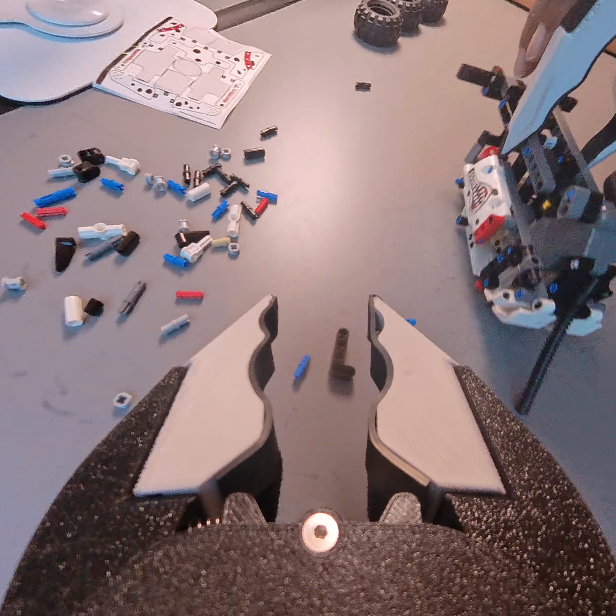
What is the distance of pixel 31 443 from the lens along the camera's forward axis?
0.508ft

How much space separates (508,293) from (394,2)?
16.09 inches

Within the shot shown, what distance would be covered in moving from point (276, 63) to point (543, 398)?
0.388 meters

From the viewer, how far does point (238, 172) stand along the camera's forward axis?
0.262m

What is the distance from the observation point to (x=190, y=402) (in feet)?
0.270

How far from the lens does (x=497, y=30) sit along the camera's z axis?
0.460 metres

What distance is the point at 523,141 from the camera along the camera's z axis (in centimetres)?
20.4

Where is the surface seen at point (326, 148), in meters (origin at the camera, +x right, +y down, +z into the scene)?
(0.018, -0.138, 0.289)

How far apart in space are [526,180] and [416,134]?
140 millimetres

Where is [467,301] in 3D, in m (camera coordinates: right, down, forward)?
(0.118, -0.004, 0.225)

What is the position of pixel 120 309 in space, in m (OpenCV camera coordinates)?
(-0.107, 0.003, 0.189)

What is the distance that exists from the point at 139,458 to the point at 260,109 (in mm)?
315

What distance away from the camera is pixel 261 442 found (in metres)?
0.070

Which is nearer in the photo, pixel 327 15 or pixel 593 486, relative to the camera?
pixel 593 486

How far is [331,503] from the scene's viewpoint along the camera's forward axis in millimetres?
152

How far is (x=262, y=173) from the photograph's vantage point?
0.869 feet

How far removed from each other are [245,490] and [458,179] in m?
0.300

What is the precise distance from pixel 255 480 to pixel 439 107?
15.90 inches

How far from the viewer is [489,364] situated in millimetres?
201
